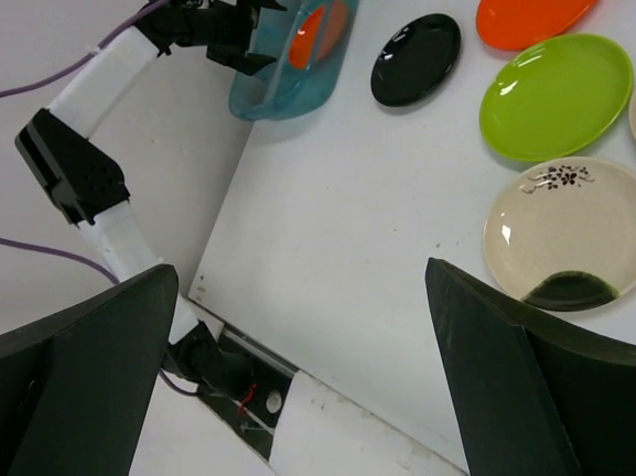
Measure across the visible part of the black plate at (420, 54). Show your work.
Physical size: about 14.8 cm
Opposite edges: (376, 99), (454, 22)
Apparent size = sqrt((454 - 376)^2 + (99 - 22)^2) = 110 px
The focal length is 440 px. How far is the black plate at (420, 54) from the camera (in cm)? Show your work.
Depth = focal length * physical size / apparent size = 440 * 14.8 / 110 = 59.2 cm
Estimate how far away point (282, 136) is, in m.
0.831
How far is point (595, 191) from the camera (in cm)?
40.6
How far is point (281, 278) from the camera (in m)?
0.688
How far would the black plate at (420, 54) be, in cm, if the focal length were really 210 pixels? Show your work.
Depth = focal length * physical size / apparent size = 210 * 14.8 / 110 = 28.3 cm
